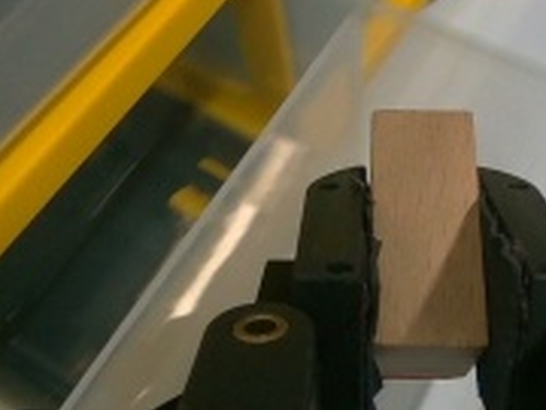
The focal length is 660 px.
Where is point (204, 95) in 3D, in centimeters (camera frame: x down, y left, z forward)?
(-4.0, 2.4, 24.4)

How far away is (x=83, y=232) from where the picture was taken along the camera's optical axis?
0.23 meters

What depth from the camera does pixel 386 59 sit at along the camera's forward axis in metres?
0.16

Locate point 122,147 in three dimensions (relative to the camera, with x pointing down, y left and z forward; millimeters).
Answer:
(-20, 52, 241)

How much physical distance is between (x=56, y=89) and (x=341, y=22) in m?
0.07

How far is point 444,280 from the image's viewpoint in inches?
3.40

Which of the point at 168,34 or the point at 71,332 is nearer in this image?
the point at 168,34

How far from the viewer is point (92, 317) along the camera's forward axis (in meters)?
0.22

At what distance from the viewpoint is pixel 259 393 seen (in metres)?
0.06

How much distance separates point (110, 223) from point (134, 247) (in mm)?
13

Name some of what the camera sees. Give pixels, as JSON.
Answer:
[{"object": "clear drawer", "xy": [532, 129]}]

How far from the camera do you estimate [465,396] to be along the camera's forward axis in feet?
0.69

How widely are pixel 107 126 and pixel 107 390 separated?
2.06 inches

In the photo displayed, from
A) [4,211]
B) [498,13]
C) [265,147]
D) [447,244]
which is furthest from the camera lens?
[498,13]

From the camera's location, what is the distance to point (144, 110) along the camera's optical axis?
24.7 centimetres

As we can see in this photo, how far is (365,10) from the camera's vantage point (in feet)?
0.53

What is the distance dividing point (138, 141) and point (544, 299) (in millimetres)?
192
